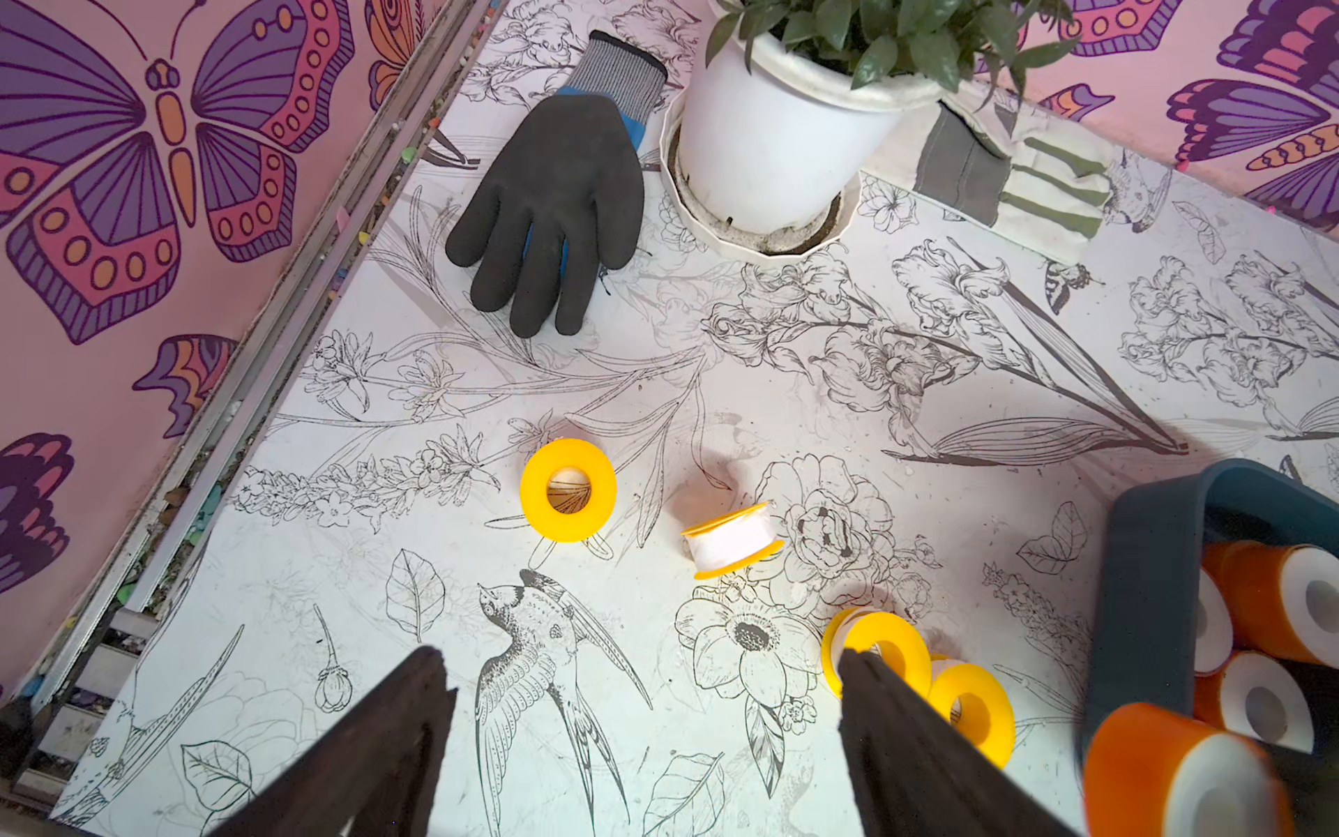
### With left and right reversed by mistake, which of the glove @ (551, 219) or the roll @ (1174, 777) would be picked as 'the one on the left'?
the roll

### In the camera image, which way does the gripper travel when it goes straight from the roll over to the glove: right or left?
left

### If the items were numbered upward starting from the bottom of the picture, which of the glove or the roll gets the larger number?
the glove

